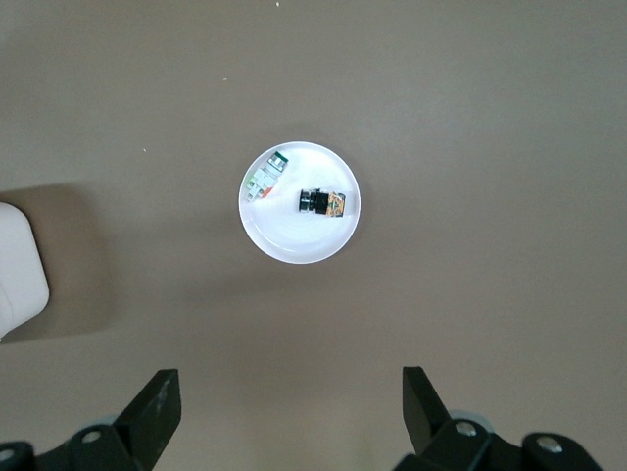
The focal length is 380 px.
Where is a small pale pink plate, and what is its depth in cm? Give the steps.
Pixel: (293, 241)
Edge pixels: (272, 257), (327, 148)
Size in the image = √((327 − 272)² + (257 − 148)²) = 122 px
Actual size ≈ 18.6 cm
Distance = focal length × actual size ÷ size in the image = 380 × 18.6 ÷ 122 = 57.9 cm
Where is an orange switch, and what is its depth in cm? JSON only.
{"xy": [318, 201], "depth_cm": 56.1}
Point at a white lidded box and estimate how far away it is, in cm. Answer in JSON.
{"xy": [20, 275], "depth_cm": 56.9}
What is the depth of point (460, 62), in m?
0.54
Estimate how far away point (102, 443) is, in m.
0.10
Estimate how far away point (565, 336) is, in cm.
59.9
